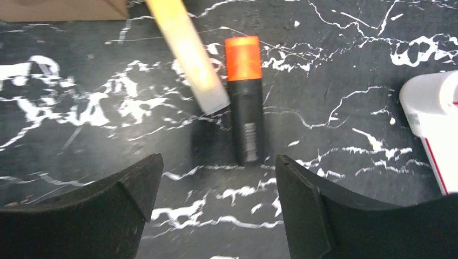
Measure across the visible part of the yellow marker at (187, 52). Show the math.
True size ≈ 2.3 cm
Endpoints: (176, 58), (203, 44)
Size in the image = sqrt((203 - 176)^2 + (58 - 44)^2) = 30 px
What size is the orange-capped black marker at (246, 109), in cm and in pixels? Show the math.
True size ≈ 10.2 cm
Endpoints: (241, 36), (250, 163)
Size in the image = sqrt((250 - 241)^2 + (163 - 36)^2) = 127 px
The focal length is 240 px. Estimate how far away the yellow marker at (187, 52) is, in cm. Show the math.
Depth = focal length * true size / size in the image = 240 * 2.3 / 30 = 18.4 cm
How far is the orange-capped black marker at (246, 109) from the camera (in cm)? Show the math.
Depth = focal length * true size / size in the image = 240 * 10.2 / 127 = 19.3 cm
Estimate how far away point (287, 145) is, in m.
0.21
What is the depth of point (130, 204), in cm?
10.1
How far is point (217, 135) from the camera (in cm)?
20.5
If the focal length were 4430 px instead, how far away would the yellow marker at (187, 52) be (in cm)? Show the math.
Depth = focal length * true size / size in the image = 4430 * 2.3 / 30 = 339.6 cm
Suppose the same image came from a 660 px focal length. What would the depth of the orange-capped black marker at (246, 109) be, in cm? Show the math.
Depth = focal length * true size / size in the image = 660 * 10.2 / 127 = 53.0 cm
